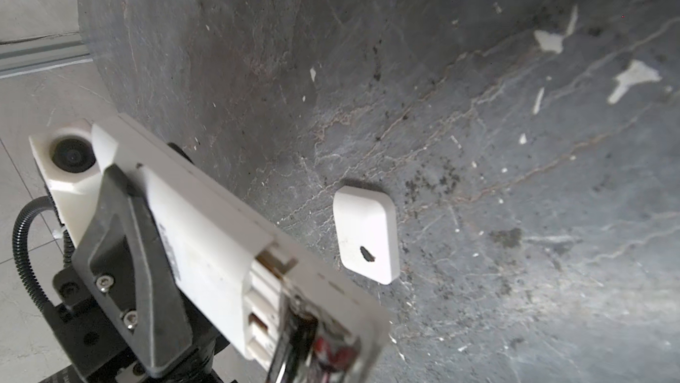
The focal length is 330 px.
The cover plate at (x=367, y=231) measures 3.8 cm across.
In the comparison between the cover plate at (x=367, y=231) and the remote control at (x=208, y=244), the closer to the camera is the remote control.
